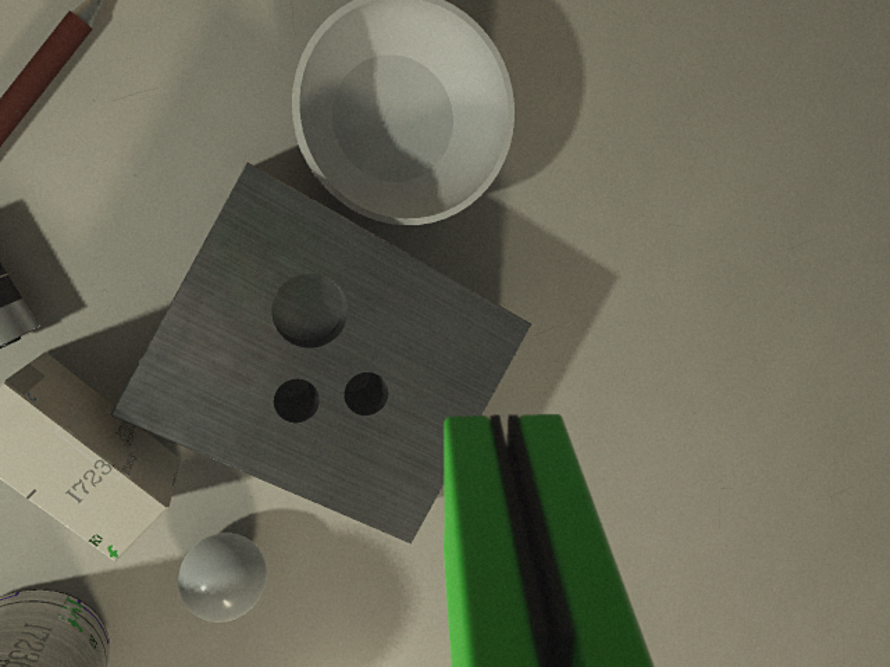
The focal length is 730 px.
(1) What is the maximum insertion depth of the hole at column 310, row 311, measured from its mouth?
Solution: around 1.9 centimetres
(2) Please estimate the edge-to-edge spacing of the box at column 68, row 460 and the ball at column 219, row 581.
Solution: around 3.0 centimetres
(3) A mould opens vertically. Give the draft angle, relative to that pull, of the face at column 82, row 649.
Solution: around 0°
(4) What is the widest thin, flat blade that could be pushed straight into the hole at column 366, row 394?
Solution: around 2.0 centimetres
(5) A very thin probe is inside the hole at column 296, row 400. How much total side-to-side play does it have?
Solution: around 1.9 centimetres
